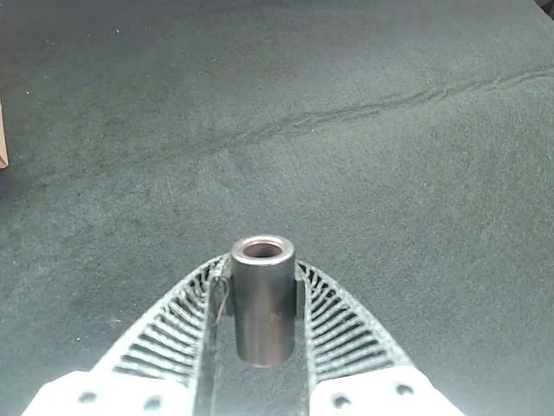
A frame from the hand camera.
The true width of the upright grey sleeve @ (x=264, y=299) is 0.02 m.
The estimated length of the upright grey sleeve @ (x=264, y=299) is 0.04 m.
